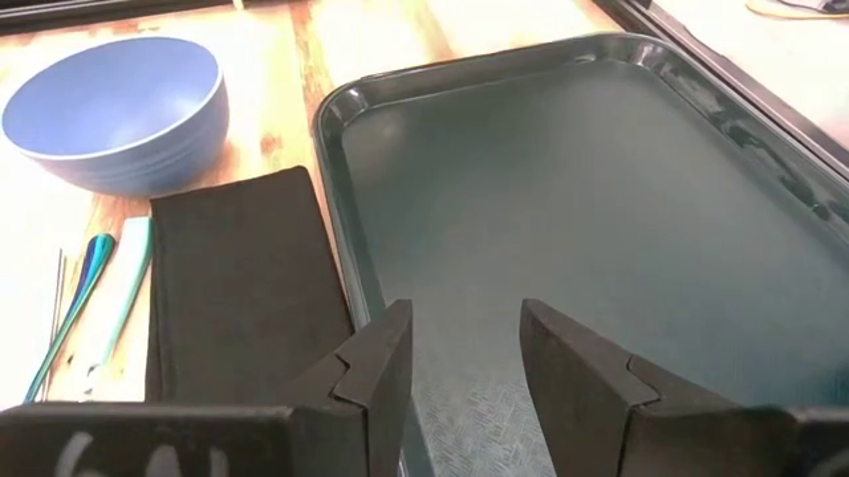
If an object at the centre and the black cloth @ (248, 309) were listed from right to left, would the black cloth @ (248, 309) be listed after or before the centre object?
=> After
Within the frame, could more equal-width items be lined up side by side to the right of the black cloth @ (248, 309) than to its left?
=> Yes
